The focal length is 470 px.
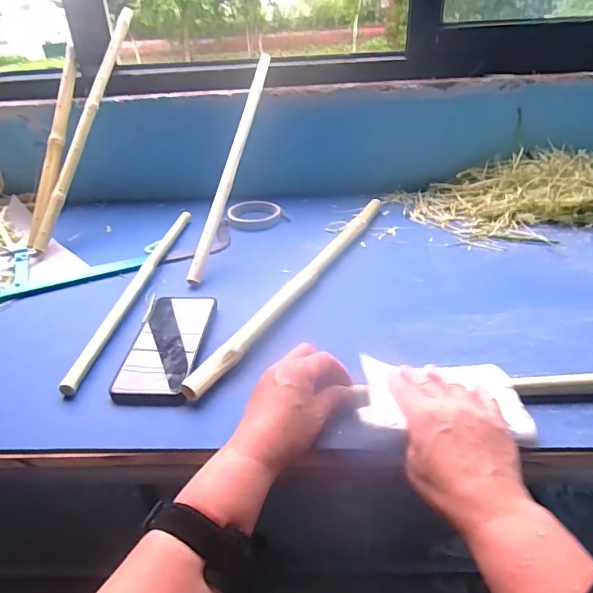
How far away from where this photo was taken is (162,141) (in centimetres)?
86.7

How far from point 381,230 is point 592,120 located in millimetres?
453

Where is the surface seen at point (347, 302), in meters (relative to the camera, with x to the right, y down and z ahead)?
(0.063, 0.007, 0.575)

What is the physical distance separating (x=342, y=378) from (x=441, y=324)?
17.1cm

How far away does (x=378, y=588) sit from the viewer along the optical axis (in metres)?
1.089

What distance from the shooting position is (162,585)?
0.288 metres

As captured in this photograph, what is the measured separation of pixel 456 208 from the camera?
0.794m

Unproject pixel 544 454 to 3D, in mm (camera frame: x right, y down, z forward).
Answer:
(210, 134, 406)

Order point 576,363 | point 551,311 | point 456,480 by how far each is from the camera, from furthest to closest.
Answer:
point 551,311 → point 576,363 → point 456,480

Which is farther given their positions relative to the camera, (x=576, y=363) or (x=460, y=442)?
(x=576, y=363)

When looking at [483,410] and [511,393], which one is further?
[511,393]

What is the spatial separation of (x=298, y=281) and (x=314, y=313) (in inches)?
2.62

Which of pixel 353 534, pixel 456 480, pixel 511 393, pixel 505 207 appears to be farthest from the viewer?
pixel 353 534

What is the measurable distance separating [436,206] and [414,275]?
23.5 centimetres

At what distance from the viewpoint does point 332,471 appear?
123.4cm

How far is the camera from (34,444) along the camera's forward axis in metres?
0.430

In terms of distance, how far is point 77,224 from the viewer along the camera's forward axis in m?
0.796

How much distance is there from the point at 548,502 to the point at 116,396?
4.079 ft

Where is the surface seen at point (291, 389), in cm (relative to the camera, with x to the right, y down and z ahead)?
(-0.4, 7.7, 38.9)

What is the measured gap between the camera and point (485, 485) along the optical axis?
328 mm

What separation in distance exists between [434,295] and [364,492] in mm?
777

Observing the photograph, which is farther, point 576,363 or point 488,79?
point 488,79

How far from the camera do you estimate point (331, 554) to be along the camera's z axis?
115.9 centimetres
